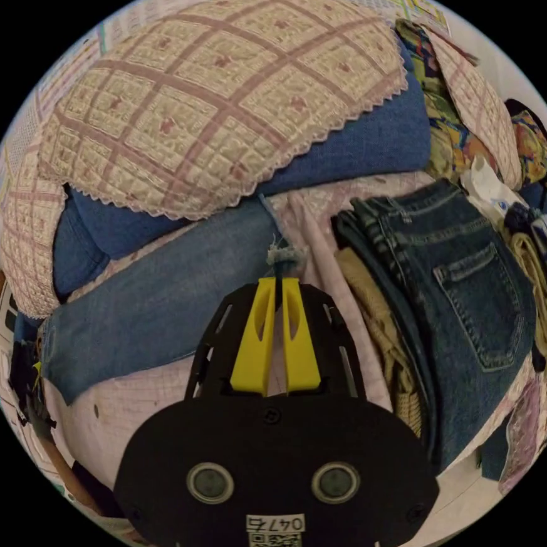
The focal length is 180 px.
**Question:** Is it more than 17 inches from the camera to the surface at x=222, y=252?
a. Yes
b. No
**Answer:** b. No

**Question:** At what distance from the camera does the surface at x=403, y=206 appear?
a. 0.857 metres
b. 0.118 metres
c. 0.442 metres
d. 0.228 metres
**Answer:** d. 0.228 metres

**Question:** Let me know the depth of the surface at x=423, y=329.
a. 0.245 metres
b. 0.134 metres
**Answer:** b. 0.134 metres

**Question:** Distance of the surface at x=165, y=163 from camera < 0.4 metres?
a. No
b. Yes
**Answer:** b. Yes

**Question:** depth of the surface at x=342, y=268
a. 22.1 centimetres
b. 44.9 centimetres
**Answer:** a. 22.1 centimetres

